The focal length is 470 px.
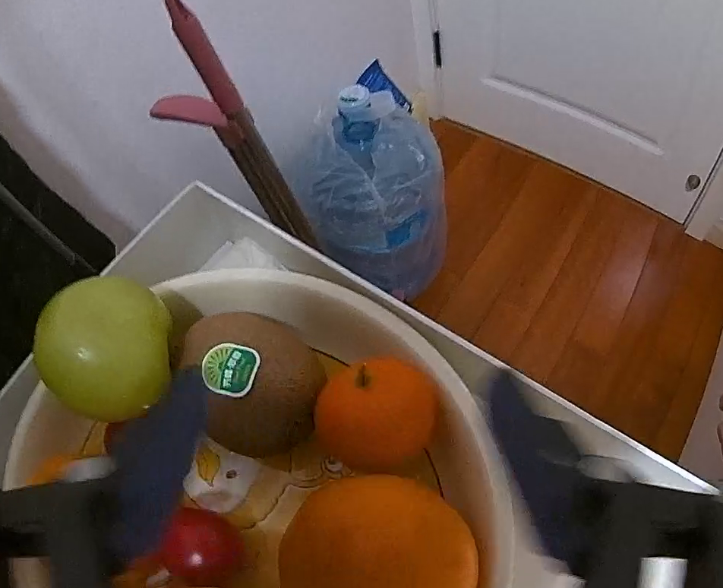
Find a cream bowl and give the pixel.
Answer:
(485,466)

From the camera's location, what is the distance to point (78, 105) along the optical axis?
50.9 cm

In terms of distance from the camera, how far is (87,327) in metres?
0.134

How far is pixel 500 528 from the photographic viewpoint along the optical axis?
0.123m

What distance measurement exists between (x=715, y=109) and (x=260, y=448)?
1018mm

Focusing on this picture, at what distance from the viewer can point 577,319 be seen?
0.933 metres

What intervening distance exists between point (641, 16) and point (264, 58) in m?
0.726

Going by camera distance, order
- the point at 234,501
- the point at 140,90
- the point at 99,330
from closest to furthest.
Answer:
1. the point at 99,330
2. the point at 234,501
3. the point at 140,90

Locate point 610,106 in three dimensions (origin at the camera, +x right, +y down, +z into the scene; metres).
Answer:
(0.569, -0.408, 0.880)

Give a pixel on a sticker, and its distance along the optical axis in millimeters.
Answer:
(232,369), 150 millimeters

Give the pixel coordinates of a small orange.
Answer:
(377, 406)

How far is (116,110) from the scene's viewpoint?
563mm

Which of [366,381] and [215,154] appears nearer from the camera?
[366,381]

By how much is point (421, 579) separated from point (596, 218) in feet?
3.677

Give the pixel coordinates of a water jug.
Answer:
(380, 200)

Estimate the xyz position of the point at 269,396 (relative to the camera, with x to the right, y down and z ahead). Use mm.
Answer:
(-30, 34, 148)

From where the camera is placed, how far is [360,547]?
109mm

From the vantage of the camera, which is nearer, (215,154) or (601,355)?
(215,154)

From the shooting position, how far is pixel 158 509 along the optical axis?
0.231 ft

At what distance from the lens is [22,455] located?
0.499 feet

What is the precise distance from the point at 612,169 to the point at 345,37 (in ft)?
2.367

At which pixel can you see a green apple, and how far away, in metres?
(102,347), 0.134 metres
